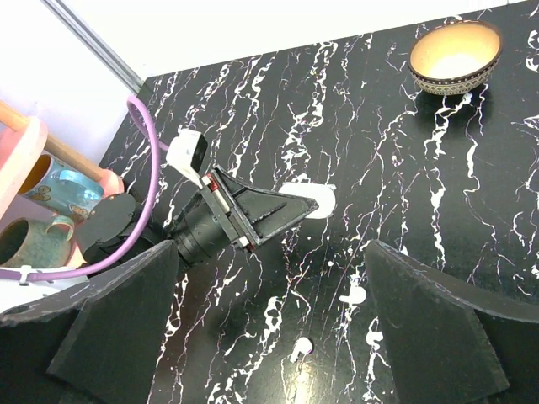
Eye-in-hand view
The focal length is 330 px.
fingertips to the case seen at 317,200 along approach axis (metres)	0.183
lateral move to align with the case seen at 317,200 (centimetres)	right by 5.6
